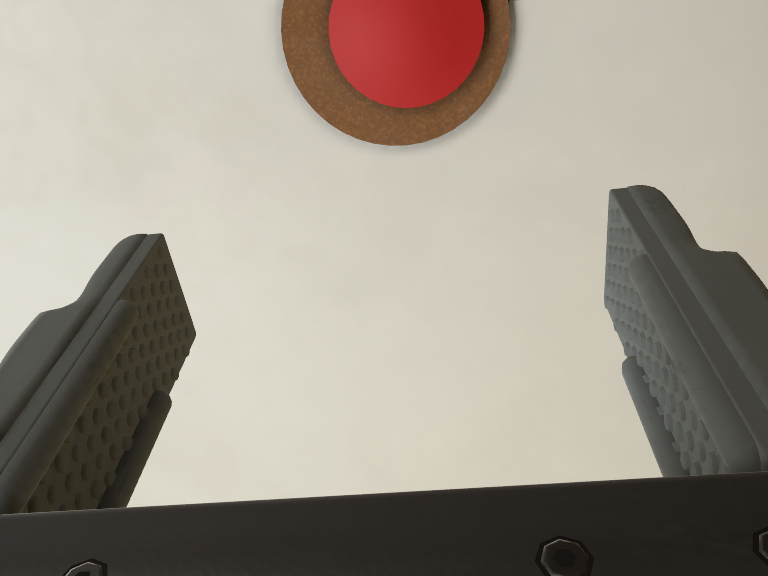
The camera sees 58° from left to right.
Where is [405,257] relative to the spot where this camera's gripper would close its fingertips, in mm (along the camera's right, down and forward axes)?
(13, -15, 286)

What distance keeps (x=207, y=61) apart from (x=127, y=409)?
0.294 metres

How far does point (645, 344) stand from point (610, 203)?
0.034 m

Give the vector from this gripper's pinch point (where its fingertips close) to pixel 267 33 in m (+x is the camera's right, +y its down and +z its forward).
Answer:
(-0.063, -0.131, 0.216)

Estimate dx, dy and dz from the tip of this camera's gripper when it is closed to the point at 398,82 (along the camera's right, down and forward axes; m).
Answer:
(0.007, -0.105, 0.214)

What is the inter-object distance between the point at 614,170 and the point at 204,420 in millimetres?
339

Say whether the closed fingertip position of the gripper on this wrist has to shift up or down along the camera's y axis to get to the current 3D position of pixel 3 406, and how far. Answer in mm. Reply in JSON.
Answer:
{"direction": "down", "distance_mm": 22}

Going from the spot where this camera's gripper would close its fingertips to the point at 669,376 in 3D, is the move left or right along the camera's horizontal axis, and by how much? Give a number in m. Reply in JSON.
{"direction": "right", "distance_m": 0.044}

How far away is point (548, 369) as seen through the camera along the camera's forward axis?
482mm

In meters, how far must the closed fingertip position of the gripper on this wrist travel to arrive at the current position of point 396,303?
0.305

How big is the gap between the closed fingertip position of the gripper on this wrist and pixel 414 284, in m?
0.297

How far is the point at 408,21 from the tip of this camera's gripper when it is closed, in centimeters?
23.4

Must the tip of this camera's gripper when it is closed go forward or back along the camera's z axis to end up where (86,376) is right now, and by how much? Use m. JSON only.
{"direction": "back", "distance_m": 0.043}

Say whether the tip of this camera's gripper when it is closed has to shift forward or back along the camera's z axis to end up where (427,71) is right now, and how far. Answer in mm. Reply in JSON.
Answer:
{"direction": "forward", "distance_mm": 209}

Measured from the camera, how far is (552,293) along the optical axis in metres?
0.449

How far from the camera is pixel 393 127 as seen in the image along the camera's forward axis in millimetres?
389

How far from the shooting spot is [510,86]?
0.379m

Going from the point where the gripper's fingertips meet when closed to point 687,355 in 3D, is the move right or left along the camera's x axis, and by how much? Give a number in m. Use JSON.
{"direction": "right", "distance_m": 0.041}

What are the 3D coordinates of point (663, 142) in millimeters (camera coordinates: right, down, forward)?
(159, -83, 393)

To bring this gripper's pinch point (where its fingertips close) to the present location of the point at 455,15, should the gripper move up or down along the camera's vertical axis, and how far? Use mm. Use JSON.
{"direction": "up", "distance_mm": 133}
